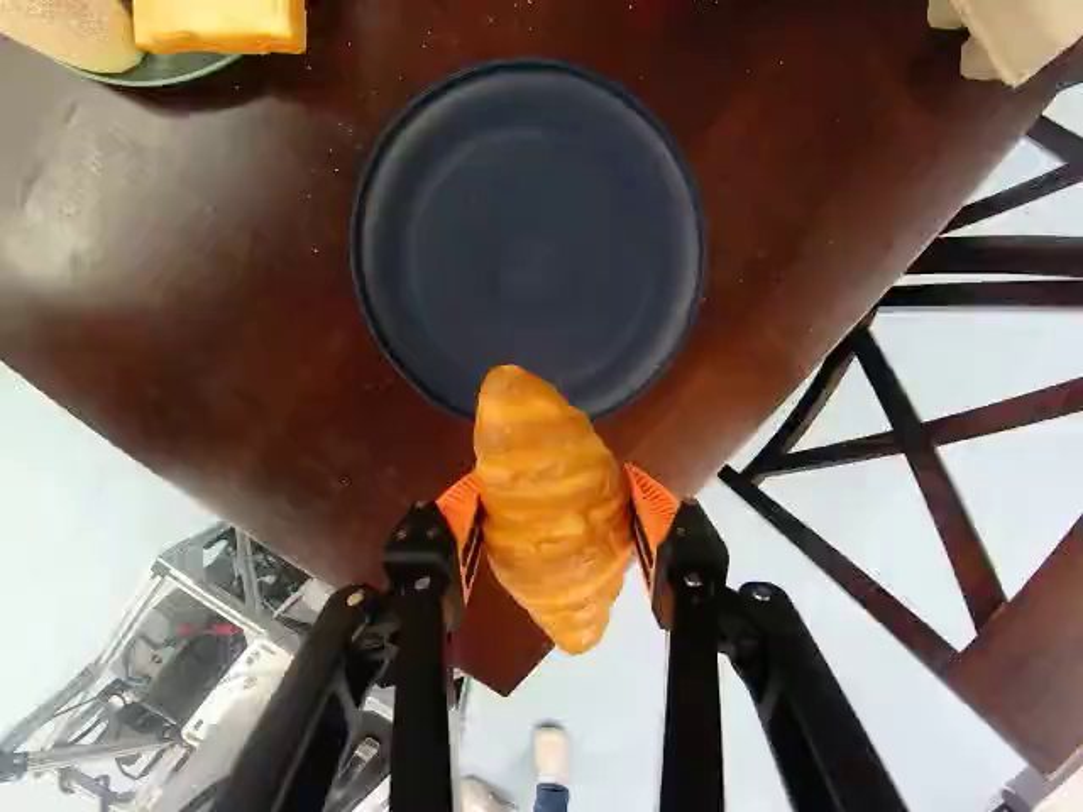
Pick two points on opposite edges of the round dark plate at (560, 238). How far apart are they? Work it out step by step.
Actual span ≈ 25.4 cm
Endpoints: (352, 238), (701, 238)
Span in the image = 701 − 352 = 349 px
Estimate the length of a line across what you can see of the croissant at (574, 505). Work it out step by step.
Actual span ≈ 5.8 cm
Endpoints: (484, 516), (628, 499)
Span in the image = √((628 − 484)² + (516 − 499)²) = 145 px
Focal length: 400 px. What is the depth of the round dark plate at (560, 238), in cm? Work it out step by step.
Depth = focal length × actual span / span in the image = 400 × 25.4 / 349 = 29.1 cm
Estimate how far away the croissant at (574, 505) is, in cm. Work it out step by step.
Depth = focal length × actual span / span in the image = 400 × 5.8 / 145 = 16.0 cm
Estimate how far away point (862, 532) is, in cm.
119.3
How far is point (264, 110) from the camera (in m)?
0.28
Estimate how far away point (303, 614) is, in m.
0.74
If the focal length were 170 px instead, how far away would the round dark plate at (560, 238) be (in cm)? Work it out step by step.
Depth = focal length × actual span / span in the image = 170 × 25.4 / 349 = 12.4 cm
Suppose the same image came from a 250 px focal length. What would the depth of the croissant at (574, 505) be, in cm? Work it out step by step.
Depth = focal length × actual span / span in the image = 250 × 5.8 / 145 = 10.0 cm
